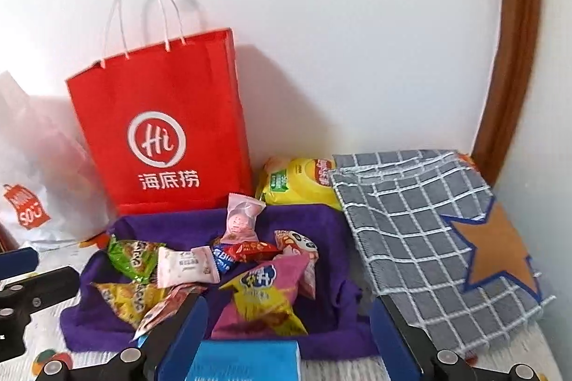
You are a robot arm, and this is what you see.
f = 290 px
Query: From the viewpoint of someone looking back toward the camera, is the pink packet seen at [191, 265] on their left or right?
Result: right
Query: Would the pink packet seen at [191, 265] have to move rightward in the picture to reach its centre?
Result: yes
